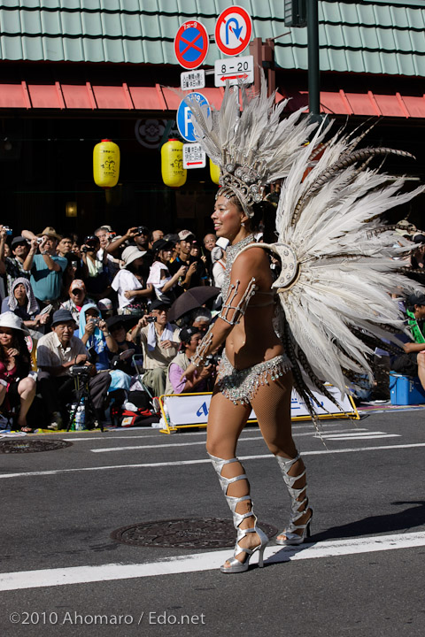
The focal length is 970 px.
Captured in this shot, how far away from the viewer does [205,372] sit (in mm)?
5684

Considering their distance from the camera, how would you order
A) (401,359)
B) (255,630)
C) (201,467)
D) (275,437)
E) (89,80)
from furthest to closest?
(89,80)
(401,359)
(201,467)
(275,437)
(255,630)

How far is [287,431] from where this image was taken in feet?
19.1

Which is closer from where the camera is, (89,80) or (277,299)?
(277,299)

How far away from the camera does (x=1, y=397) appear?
11.0 meters

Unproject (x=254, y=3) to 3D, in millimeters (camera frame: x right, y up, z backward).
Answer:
(764, 5735, -17688)

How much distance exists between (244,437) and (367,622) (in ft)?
20.0

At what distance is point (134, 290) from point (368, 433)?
4.70 metres

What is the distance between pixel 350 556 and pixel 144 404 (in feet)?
21.8

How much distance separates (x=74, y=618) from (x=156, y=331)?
8.43 meters

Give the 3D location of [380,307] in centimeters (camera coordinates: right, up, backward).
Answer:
(100, 7, -577)

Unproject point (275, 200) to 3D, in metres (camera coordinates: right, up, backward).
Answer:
(0.39, 0.73, -6.04)

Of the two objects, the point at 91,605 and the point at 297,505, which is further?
the point at 297,505

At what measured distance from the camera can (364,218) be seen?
5.86 meters

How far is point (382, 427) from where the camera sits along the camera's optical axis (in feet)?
36.6

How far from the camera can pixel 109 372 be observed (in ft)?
39.9

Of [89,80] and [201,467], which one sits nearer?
[201,467]

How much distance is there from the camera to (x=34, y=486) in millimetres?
7934

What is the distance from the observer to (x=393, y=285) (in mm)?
5852

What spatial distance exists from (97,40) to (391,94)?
5.92 meters

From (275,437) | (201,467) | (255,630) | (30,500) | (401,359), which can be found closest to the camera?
(255,630)

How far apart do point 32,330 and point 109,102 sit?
17.6 ft

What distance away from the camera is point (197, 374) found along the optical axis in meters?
5.72
